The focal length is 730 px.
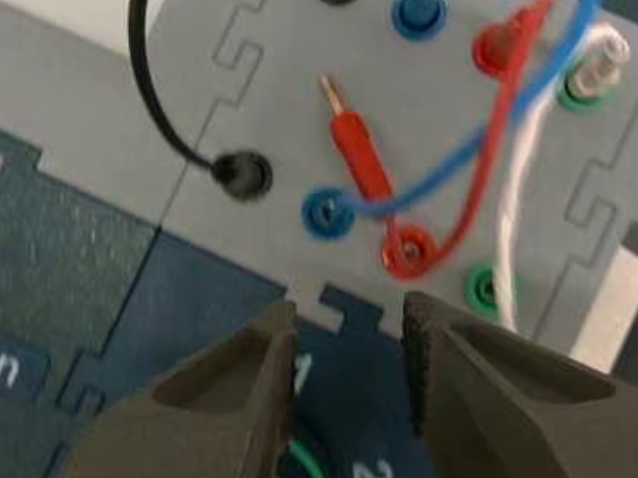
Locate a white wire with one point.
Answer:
[513, 211]

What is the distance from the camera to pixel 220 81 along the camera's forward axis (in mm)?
190

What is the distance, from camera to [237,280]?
190mm

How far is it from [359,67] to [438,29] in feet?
0.074

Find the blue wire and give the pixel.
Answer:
(421, 11)

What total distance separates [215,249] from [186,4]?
2.58 inches

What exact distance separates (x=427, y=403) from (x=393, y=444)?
70 mm

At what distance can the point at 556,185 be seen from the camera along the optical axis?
0.613 feet

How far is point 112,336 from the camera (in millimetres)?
193

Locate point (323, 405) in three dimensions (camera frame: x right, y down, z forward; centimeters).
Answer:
(0.1, 4.2, 19.0)

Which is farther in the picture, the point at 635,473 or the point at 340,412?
the point at 340,412

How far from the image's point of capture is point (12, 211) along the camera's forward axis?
192mm

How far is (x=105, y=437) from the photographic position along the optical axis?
8.0cm

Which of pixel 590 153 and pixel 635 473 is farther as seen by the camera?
pixel 590 153

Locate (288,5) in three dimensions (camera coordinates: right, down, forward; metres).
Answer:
(-0.008, -0.062, 0.188)

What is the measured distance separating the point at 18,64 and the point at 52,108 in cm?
1.6

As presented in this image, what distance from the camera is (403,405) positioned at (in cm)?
19.0

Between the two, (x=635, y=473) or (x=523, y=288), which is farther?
(x=523, y=288)

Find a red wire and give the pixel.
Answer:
[489, 160]

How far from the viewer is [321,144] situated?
0.189 metres
